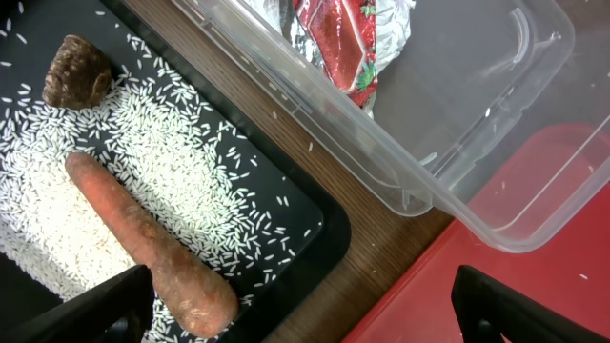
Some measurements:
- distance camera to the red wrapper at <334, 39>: 18.4 cm
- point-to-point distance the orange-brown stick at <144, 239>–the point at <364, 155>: 15.6 cm
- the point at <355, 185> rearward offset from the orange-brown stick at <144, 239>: 3.8 cm
